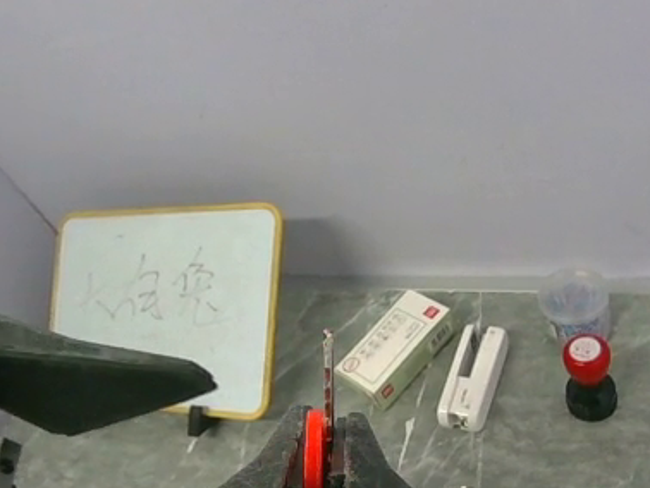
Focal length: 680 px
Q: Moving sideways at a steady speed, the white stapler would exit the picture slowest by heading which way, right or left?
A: left
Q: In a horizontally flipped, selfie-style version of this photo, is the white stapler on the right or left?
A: left
